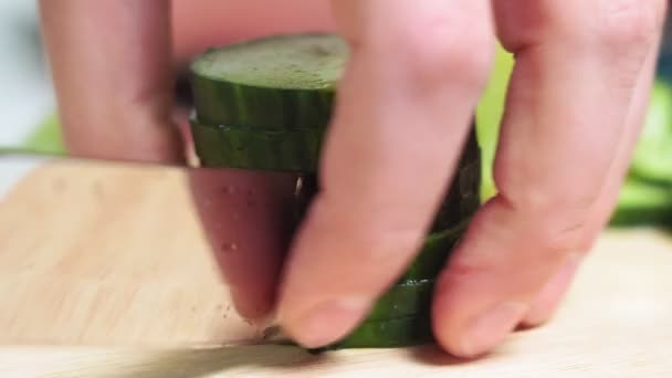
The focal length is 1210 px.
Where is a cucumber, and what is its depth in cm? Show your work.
Pixel: (291, 134)
Edge pixels: (220, 48), (430, 339)
Size in pixels = sqrt((430 - 220)**2 + (339 - 48)**2) = 359 px
Actual size ~ 5.7 cm
Distance from the camera = focal length * actual size / size in pixels = 1210 * 5.7 / 359 = 19.2 cm
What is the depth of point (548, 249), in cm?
17.9
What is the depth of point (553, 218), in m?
0.175
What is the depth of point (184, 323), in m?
0.193
